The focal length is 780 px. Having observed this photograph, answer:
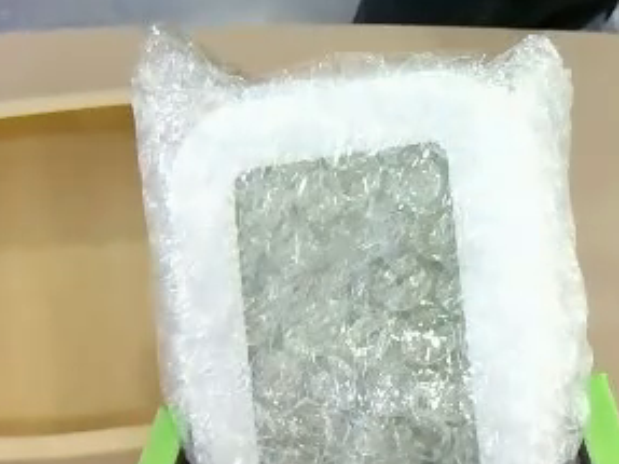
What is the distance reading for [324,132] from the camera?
133 mm

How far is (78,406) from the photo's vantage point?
577 mm

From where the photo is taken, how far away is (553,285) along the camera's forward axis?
4.91 inches

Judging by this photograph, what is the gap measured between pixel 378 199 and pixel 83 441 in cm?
41.6

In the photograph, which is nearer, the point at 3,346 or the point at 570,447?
the point at 570,447

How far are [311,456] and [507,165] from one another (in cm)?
5.9

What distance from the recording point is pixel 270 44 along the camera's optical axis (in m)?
0.64

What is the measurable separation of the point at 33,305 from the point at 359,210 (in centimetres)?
51.2

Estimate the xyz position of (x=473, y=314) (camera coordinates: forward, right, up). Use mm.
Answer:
(126, 27, -14)

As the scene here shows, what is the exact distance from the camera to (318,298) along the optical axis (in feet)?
0.43

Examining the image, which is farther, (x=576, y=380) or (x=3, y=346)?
(x=3, y=346)

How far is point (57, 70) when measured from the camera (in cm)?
62.0

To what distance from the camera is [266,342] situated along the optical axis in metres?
0.13

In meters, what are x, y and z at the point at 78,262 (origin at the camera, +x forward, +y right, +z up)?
(0.594, -0.180, -0.024)

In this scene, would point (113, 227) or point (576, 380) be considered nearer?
point (576, 380)

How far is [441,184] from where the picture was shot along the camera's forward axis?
0.422 ft
